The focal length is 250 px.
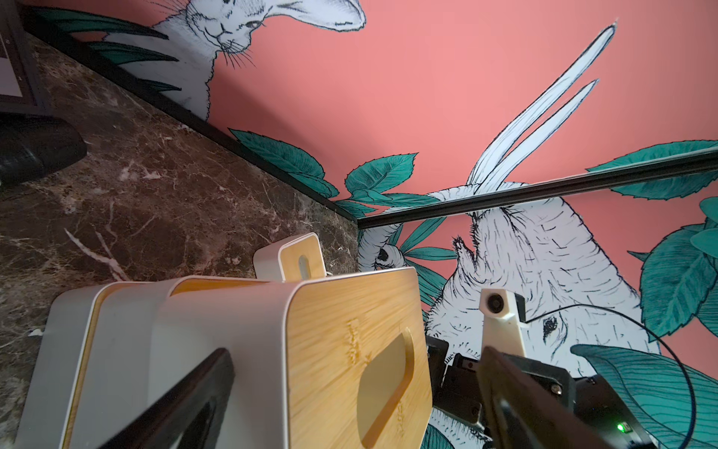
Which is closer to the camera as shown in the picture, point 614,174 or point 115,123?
point 115,123

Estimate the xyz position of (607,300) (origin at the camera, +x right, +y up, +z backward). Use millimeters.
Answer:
(577, -174, -567)

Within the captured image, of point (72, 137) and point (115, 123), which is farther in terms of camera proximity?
point (115, 123)

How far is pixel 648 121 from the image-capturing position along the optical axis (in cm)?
46.5

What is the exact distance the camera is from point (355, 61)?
0.34 meters

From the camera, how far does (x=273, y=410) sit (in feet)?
0.28

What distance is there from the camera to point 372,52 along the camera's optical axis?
32.7cm

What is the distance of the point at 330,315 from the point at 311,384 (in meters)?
0.03

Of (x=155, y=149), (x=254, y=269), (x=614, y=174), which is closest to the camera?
(x=155, y=149)

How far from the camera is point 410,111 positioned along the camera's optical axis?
0.43 metres

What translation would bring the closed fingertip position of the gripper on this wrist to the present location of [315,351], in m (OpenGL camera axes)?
(-0.015, -0.001, -0.008)

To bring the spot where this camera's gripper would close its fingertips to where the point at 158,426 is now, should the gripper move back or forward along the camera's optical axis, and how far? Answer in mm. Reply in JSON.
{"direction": "back", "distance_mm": 33}

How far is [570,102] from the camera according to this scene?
42.4 cm

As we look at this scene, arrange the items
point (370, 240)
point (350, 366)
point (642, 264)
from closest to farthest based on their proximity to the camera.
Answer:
point (350, 366) < point (642, 264) < point (370, 240)

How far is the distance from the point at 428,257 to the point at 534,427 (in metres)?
0.74

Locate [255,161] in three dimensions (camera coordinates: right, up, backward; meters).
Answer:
(-0.191, 0.103, -0.495)

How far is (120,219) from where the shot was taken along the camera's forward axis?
28.3 cm

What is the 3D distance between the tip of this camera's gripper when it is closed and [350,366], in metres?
0.04

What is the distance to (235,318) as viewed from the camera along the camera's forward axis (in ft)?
0.35

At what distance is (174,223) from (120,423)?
0.798 ft

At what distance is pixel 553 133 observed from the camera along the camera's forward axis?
49.2cm

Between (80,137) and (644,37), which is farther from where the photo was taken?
(644,37)

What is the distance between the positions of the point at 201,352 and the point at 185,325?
19 millimetres

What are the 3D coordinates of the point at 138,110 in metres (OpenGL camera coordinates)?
(-0.268, 0.126, -0.315)

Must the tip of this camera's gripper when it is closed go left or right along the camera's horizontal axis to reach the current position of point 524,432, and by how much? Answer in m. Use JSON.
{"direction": "right", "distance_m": 0.052}

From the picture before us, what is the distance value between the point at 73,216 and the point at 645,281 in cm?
97.1

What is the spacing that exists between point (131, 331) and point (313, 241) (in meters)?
0.35
